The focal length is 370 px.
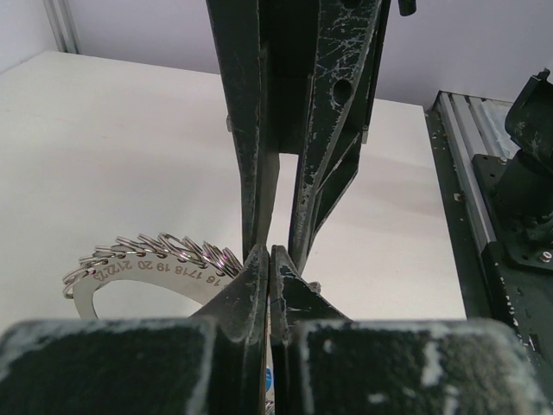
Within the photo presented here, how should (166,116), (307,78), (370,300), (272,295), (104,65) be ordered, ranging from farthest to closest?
(104,65) > (166,116) > (370,300) > (307,78) > (272,295)

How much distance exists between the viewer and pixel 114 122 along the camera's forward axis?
52.4 centimetres

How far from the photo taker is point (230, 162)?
474mm

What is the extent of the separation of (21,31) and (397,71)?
0.659m

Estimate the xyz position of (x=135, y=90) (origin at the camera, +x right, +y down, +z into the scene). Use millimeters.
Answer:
(-228, -189, 601)

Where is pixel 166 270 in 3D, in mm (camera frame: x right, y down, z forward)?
(-47, 27, 159)

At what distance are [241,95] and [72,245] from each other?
285mm

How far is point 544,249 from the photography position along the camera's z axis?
0.381 metres

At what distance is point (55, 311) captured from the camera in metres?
0.301

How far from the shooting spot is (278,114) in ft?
0.562

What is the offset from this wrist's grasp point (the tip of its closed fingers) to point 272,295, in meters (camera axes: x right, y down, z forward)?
(0.002, 0.004, -0.055)

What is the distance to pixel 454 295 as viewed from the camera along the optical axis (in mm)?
345

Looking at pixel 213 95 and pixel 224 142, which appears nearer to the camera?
pixel 224 142

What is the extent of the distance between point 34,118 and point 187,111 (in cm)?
21.1

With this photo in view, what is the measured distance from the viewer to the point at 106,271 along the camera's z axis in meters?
0.162

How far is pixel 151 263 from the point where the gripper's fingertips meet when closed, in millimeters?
51

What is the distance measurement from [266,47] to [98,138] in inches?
16.45

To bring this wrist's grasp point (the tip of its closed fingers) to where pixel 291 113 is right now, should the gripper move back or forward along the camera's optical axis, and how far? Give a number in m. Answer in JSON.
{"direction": "forward", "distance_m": 0.025}

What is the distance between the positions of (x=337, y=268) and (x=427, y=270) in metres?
0.090

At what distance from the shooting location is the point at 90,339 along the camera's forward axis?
33 millimetres

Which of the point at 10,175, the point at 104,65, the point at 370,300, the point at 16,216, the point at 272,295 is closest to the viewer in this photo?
the point at 272,295

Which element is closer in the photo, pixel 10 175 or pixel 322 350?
pixel 322 350

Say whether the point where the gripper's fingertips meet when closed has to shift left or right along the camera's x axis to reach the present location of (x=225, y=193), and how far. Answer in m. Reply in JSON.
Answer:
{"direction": "left", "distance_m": 0.056}

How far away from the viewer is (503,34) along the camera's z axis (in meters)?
0.600

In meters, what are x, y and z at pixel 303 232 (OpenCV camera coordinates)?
(0.011, 0.010, 0.153)

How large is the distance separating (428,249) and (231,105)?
30.4 centimetres

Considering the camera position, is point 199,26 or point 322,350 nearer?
point 322,350
